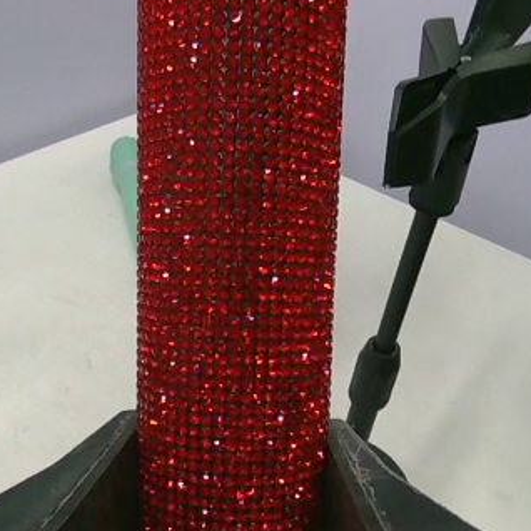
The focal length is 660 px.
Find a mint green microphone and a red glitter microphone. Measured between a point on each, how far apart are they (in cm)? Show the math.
Mint green microphone: at (126, 147), depth ≈ 73.8 cm
Red glitter microphone: at (241, 22), depth ≈ 10.3 cm
Gap across the image ≈ 23.0 cm
Depth gap = 73.8 - 10.3 = 63.5 cm
Straight-line distance = sqrt(gap across the image^2 + depth gap^2) = sqrt(23.0^2 + 63.5^2) = 67.5 cm
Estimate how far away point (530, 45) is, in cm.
21.8
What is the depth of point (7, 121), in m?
0.759
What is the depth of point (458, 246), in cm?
72.9
